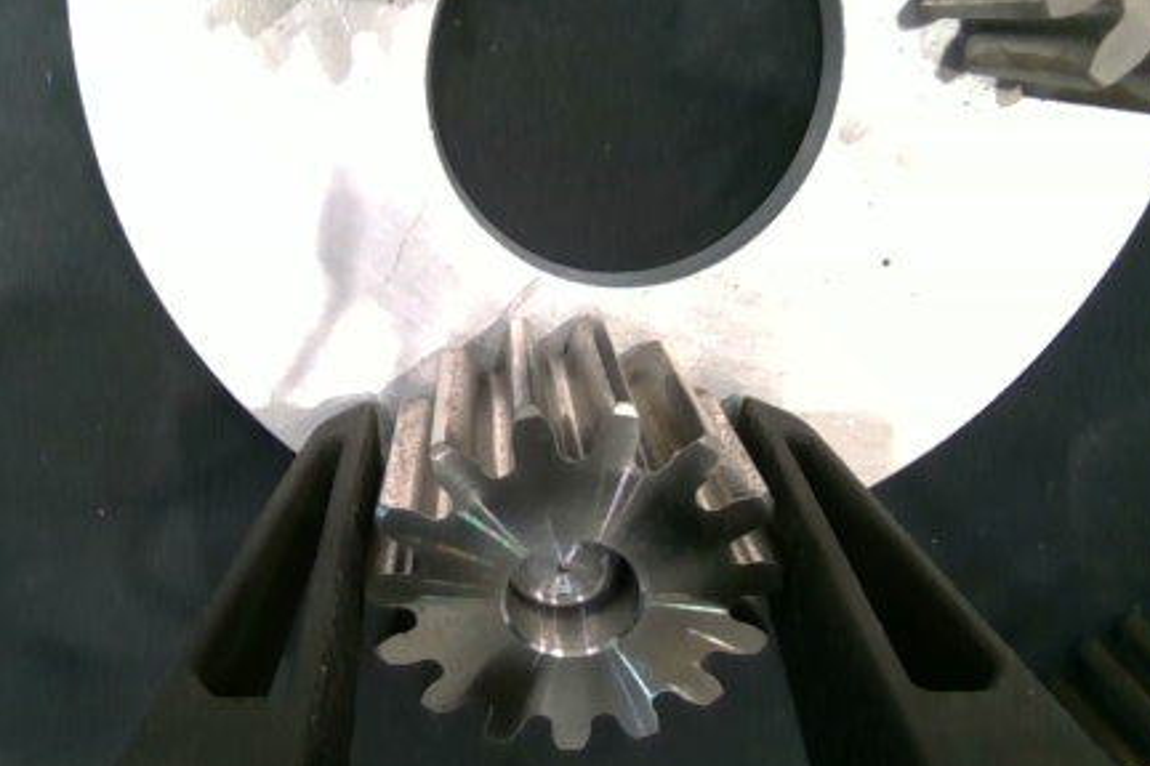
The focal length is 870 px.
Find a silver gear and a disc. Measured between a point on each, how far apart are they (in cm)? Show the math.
Silver gear: pixel (573, 511), depth ≈ 10.1 cm
Disc: pixel (927, 246), depth ≈ 11.4 cm
Difference across the image ≈ 6.0 cm
Depth difference = 11.4 − 10.1 = 1.3 cm
Distance = √(difference across the image² + depth difference²) = √(6.0² + 1.3²) = 6.1 cm
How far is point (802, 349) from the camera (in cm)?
12.1
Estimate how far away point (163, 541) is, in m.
0.147
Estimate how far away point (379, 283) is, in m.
0.120
